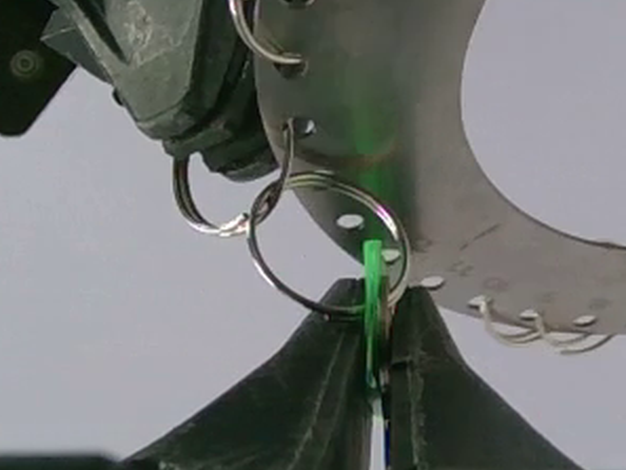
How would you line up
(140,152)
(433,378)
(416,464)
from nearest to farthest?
(416,464) < (433,378) < (140,152)

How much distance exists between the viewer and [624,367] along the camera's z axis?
65.5 centimetres

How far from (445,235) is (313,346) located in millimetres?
46

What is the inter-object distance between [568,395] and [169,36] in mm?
583

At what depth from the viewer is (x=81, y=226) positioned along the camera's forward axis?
795 mm

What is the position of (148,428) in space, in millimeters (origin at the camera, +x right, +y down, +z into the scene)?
(-124, 148, 725)

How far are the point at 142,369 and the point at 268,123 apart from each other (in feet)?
2.07

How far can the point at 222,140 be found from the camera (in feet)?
0.44

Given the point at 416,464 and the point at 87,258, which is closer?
the point at 416,464

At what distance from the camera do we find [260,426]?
0.09m

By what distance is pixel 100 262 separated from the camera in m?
0.78

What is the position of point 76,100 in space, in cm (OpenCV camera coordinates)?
(-20.8, -12.1, 83.9)

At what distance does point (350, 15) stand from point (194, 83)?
24mm

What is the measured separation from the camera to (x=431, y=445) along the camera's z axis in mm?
82

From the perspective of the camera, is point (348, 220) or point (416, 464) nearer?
point (416, 464)

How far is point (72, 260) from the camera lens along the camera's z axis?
78.6cm

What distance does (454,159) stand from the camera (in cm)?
14.3

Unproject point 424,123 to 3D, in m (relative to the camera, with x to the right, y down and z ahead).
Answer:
(0.017, -0.017, 0.140)

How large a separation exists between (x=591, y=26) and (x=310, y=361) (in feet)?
2.32

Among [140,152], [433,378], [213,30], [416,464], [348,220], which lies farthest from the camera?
[140,152]

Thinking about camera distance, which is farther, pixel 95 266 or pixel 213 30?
pixel 95 266

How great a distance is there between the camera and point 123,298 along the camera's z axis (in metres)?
0.77

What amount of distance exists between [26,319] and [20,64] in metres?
0.55
